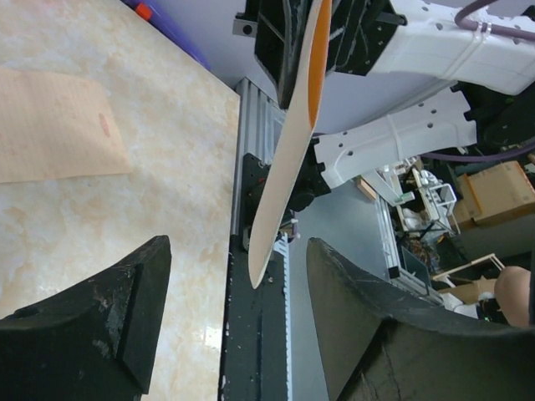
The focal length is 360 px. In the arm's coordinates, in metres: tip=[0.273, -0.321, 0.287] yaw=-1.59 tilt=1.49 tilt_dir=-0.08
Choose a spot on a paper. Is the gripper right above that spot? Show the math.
Paper: at (17, 125)
Where the gripper would land: (41, 352)
Error right in the image ≈ -0.093 m
Error up in the image ≈ 0.218 m
Image right, in the arm's axes = (cos(yaw), sin(yaw)) = (cos(-1.59), sin(-1.59)) = (-0.019, -1.000)
Image up, in the arm's axes = (-sin(yaw), cos(yaw)) = (1.000, -0.019)
Move = error right × image right + error up × image up = -0.093 × (-0.019, -1.000) + 0.218 × (1.000, -0.019) = (0.220, 0.089) m
Target = tip + move = (0.273, -0.321) + (0.220, 0.089) = (0.493, -0.232) m
Length of the move = √(0.220² + 0.089²) = 0.237 m
Lined up (within 0.02 m)? 0.237 ≥ 0.02, so no
